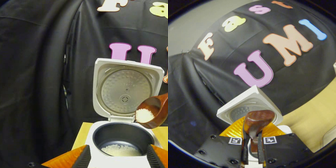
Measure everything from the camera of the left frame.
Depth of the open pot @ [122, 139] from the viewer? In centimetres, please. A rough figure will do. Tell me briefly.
Roughly 38 cm.
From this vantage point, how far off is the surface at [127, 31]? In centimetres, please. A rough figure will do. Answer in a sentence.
It's roughly 63 cm from the lens.
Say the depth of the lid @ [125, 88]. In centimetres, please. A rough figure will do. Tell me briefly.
About 34 cm from the camera.
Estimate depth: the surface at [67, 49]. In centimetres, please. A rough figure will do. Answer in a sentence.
That's 69 cm.
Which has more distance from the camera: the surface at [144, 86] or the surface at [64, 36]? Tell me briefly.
Farther: the surface at [64, 36]
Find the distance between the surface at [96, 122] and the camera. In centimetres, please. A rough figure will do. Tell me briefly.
Approximately 37 cm.
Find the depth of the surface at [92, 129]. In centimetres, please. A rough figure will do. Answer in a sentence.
The depth is 33 cm.
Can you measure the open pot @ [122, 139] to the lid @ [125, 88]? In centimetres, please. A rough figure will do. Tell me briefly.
Approximately 24 cm.
